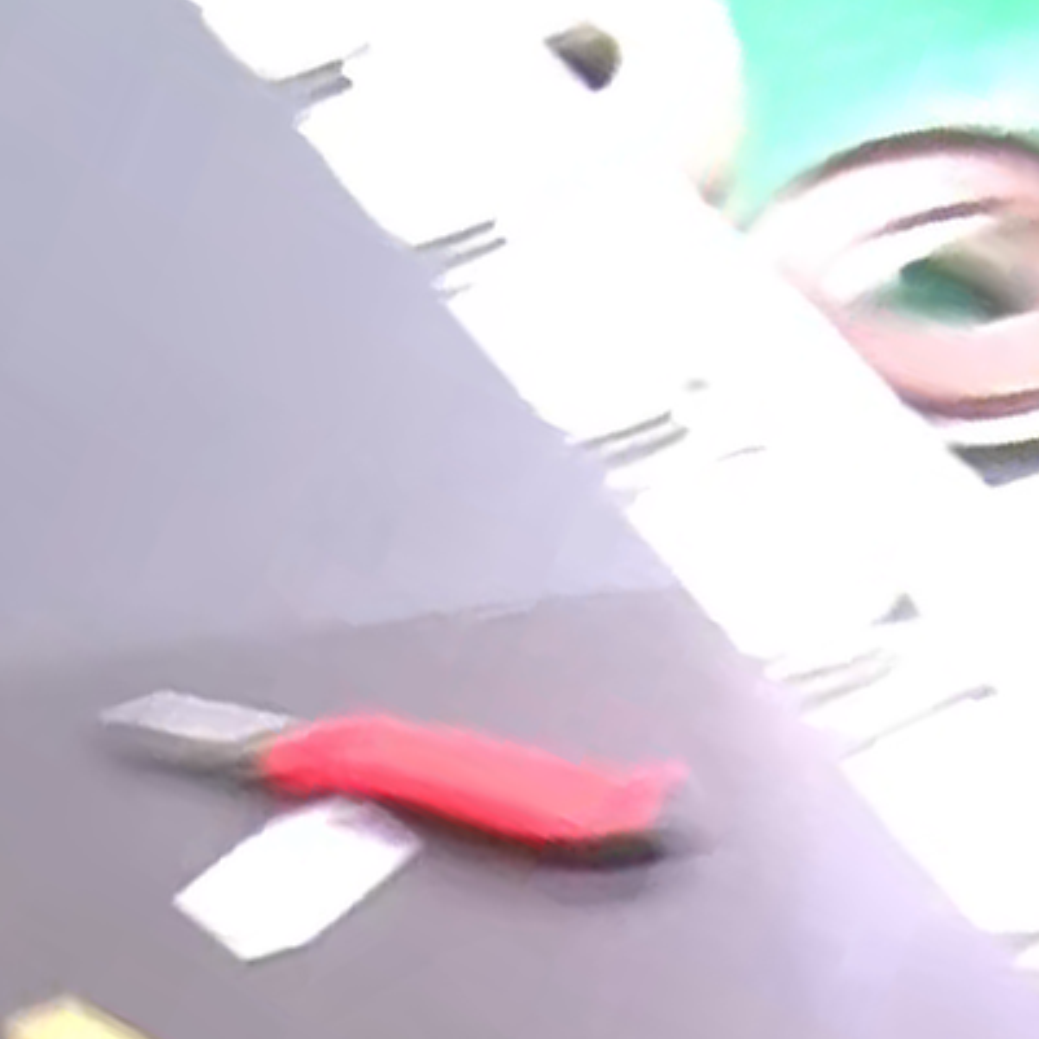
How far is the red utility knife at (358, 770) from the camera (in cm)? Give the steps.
Opposite edges: (103, 721), (677, 822)
True size across the line of sight ≈ 21.7 cm
Size in pixels = √((677 − 103)² + (822 − 721)²) = 583 px
Focal length ≈ 2050 px
Distance from the camera = focal length × true size / size in pixels = 2050 × 21.7 / 583 = 76.3 cm
